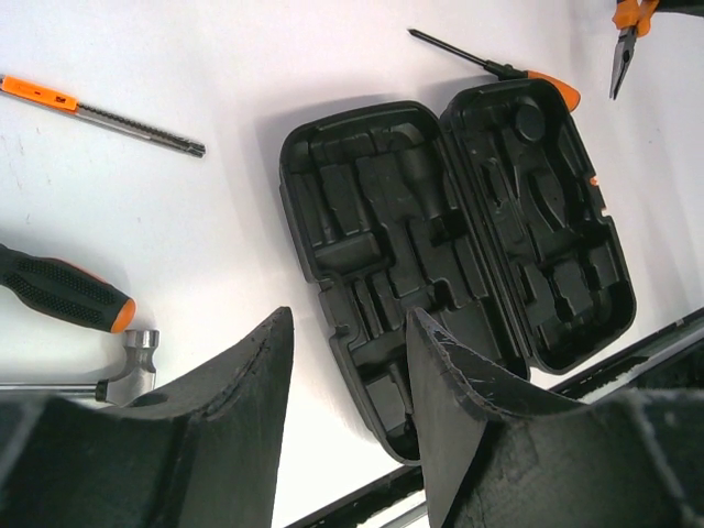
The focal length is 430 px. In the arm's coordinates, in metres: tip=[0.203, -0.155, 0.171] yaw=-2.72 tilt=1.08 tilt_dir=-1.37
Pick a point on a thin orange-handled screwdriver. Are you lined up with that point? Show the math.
Thin orange-handled screwdriver: at (565, 90)
Where the gripper would land if lowered vertically: (260, 326)
Offset right in the image ≈ 0.288 m
Offset up in the image ≈ 0.232 m
Image right, in the arm's axes = (cos(yaw), sin(yaw)) = (cos(-2.72), sin(-2.72)) = (-0.912, -0.409)
Image up, in the arm's axes = (-sin(yaw), cos(yaw)) = (0.409, -0.912)
Move = offset right × image right + offset up × image up = 0.288 × (-0.912, -0.409) + 0.232 × (0.409, -0.912) = (-0.168, -0.329) m
Goal = tip + move = (0.203, -0.155) + (-0.168, -0.329) = (0.035, -0.484) m
Distance to move = √((-0.168)² + (-0.329)²) = 0.369 m
Lined up (within 0.02 m)? 0.369 ≥ 0.02, so no
